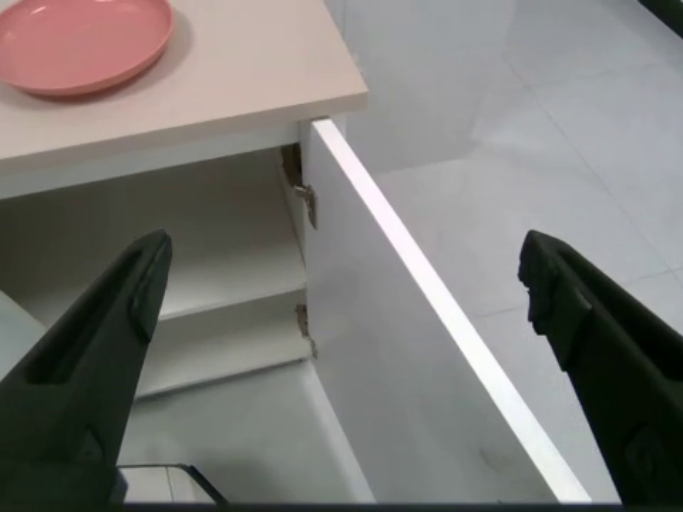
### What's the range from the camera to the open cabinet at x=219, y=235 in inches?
The camera is separated from the open cabinet at x=219, y=235 by 29.1 inches.

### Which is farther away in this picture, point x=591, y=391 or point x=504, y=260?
Of point x=591, y=391 and point x=504, y=260, the more distant from the viewpoint is point x=504, y=260.

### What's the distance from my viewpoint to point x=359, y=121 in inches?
Point x=359, y=121 has a depth from the camera of 45.8 inches.

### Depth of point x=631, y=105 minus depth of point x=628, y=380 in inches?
From the viewpoint, point x=631, y=105 is farther than point x=628, y=380 by approximately 55.4 inches.

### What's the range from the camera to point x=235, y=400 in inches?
The distance between the lens and point x=235, y=400 is 39.1 inches.

